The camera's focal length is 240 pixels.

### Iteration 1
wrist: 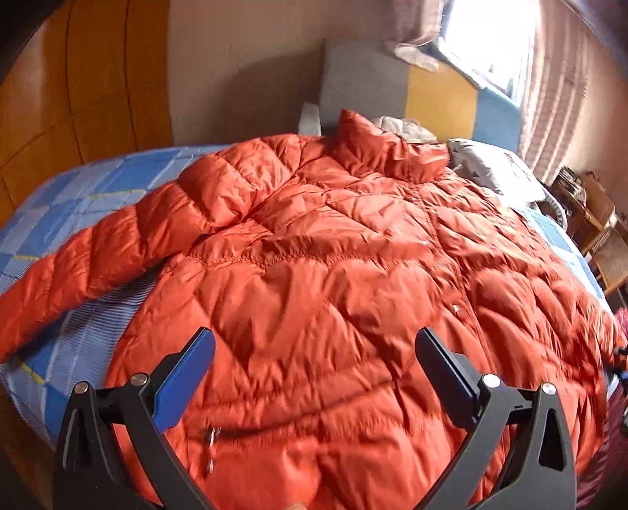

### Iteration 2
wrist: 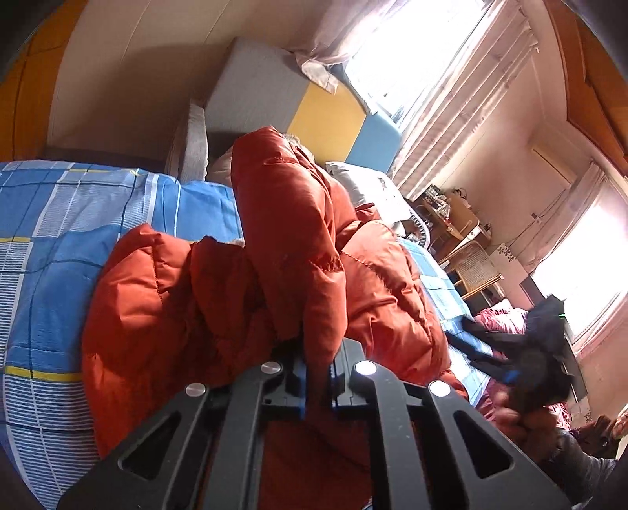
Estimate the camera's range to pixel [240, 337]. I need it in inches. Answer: 4.7 inches
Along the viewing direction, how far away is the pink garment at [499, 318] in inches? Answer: 40.8 inches
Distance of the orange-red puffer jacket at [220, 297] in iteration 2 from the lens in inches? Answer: 5.2 inches
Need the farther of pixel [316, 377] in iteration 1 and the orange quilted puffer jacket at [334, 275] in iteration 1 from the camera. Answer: The orange quilted puffer jacket at [334, 275] in iteration 1
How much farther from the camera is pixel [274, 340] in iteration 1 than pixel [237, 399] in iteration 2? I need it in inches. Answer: 3.6 inches
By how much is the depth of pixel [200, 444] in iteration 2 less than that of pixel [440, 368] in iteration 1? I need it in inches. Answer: 1.2 inches
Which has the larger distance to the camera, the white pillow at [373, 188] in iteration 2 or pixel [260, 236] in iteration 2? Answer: The white pillow at [373, 188] in iteration 2
